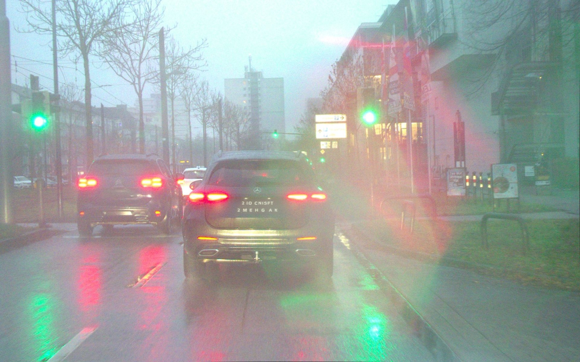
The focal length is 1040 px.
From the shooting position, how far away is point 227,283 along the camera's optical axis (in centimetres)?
1183

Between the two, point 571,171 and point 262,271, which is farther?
point 571,171

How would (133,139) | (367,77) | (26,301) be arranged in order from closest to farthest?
(26,301) → (133,139) → (367,77)

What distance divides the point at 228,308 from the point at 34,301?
2.16 m

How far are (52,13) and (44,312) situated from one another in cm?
2425

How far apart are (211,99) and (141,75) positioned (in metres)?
35.1

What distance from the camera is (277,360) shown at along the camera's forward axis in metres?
11.7

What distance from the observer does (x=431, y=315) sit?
32.3ft

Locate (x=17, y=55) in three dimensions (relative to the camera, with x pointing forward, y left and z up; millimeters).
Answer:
(21509, 5628, 2528)

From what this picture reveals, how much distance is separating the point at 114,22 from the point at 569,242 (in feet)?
66.7

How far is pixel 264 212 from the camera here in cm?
1189

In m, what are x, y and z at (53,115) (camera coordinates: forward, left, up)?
(23.81, 5.40, 1.40)

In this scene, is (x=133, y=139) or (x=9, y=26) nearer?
(x=133, y=139)

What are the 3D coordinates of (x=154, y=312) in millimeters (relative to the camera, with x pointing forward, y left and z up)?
(11742, 1516, -1522)

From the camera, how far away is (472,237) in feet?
55.7

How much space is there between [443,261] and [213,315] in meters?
3.85

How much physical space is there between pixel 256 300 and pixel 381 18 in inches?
2192

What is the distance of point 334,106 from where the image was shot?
66763 mm

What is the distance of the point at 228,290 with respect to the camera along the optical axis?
466 inches

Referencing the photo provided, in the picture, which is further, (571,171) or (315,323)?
(571,171)

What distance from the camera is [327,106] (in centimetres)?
6678

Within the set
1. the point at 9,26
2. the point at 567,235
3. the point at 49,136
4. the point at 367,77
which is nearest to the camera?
the point at 567,235

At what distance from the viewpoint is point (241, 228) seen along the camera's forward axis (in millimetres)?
11874
